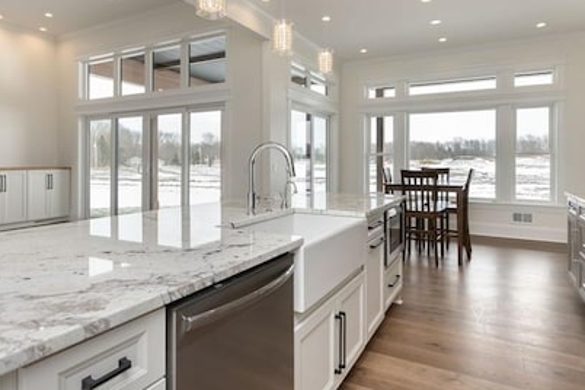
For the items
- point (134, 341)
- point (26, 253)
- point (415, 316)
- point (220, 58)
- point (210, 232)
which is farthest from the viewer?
point (220, 58)

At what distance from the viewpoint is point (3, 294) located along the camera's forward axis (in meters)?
0.85

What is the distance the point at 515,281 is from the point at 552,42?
12.5 ft

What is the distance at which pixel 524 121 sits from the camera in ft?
19.5

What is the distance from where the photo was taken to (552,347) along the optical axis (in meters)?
2.62

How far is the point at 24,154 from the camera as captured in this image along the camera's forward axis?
622 centimetres

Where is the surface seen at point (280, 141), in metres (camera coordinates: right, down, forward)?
(-0.18, -0.72, 5.00)

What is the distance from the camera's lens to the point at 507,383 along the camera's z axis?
2219 millimetres

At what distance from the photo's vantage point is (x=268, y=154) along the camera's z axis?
495 centimetres

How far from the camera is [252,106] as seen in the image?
4874 mm

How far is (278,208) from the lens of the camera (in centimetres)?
238

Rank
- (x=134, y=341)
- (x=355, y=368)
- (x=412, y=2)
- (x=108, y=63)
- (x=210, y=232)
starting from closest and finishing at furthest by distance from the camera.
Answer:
(x=134, y=341) → (x=210, y=232) → (x=355, y=368) → (x=412, y=2) → (x=108, y=63)

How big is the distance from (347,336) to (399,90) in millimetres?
5499

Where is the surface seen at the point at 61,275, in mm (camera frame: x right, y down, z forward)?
(-609, 208, 994)

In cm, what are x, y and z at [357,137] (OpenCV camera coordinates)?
(117, -109, 700)

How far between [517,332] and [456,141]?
4170 mm

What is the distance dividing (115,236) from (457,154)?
6.03 meters

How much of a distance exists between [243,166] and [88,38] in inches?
148

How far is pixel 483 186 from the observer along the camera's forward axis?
6.26 m

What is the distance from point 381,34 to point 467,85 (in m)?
1.83

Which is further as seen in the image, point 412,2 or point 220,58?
point 220,58

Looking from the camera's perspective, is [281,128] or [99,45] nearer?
[281,128]
